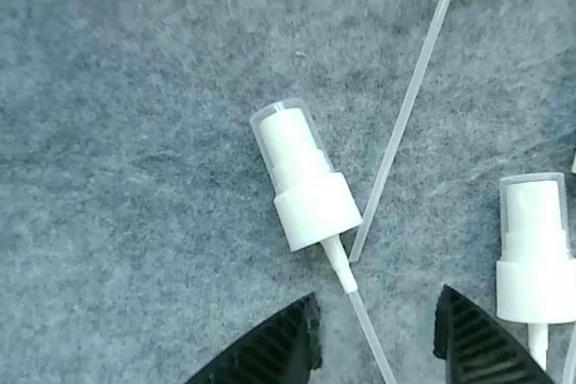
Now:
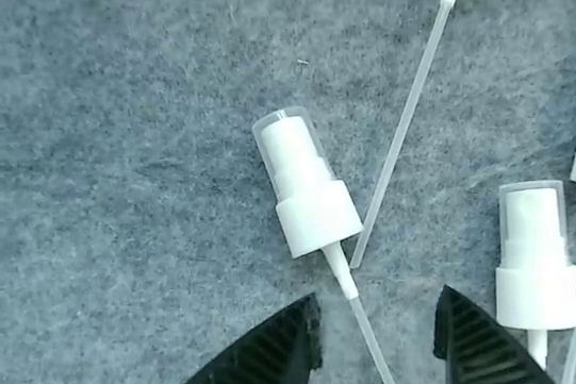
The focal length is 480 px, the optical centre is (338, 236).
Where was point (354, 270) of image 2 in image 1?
[353, 264]
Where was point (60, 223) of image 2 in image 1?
[56, 217]
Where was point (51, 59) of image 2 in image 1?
[47, 51]
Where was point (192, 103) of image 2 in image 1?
[189, 95]
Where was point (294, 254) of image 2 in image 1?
[292, 248]
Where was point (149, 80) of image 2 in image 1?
[146, 72]
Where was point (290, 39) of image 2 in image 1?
[288, 31]
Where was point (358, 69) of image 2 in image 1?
[357, 61]
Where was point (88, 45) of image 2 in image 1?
[84, 37]
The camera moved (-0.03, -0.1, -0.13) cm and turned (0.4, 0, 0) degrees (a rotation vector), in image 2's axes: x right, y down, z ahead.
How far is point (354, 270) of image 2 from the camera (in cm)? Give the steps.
Same point in image 1: (353, 264)
Lens distortion: small
Without the rotation = (353, 264) rotated by (-0.4, 0, 0) degrees = (353, 267)
Parallax in y = 267 − 270 = -3 px, too small to triangulate
Depth ≈ 15.3 cm
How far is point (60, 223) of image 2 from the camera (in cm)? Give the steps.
Same point in image 1: (56, 217)
Lens distortion: small
Without the rotation = (56, 217) rotated by (-0.4, 0, 0) degrees = (56, 220)
Parallax in x = 56 − 60 = -4 px, too small to triangulate
Depth ≈ 15.7 cm
